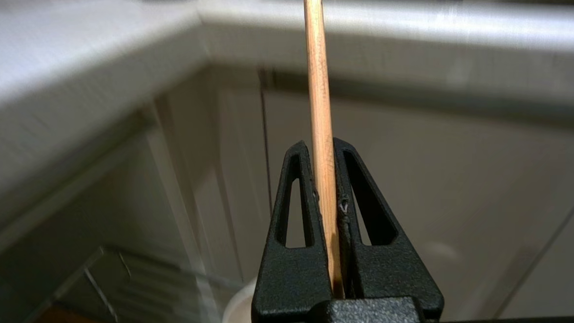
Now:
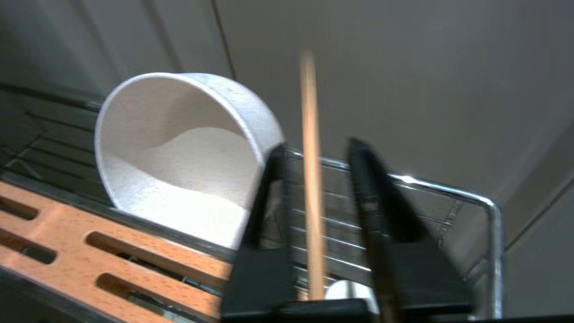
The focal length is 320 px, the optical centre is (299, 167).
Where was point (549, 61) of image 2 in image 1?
[464, 242]
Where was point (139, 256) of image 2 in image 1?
out of view
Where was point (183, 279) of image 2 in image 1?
out of view
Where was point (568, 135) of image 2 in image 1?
[482, 279]
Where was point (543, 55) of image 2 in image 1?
[460, 239]
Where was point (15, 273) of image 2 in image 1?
out of view
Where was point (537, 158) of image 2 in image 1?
[468, 290]
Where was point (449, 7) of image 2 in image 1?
[408, 212]
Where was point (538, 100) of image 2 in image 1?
[462, 259]
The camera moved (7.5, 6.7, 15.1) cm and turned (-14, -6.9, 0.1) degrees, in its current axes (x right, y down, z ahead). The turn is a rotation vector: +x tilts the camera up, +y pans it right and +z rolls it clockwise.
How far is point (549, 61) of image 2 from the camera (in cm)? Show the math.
Same point in image 1: (464, 242)
Lens distortion: small
Without the rotation = (464, 242) rotated by (14, 6.9, -0.1) degrees = (511, 165)
Shift in y = 165 - 61 = 104 px
Pixels from centre = 165 - 167 = -2 px
Depth = (focal length * move down - pixels from centre * move ahead) / shift = (320 * 6.7 - (-2) * 15.1) / 104 = (2144 - (-30.2)) / 104 = 2174.2 / 104 = 20.9 cm
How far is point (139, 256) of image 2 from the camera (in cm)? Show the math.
Same point in image 1: out of view, so can't triangulate
Depth ~ 17.1 cm
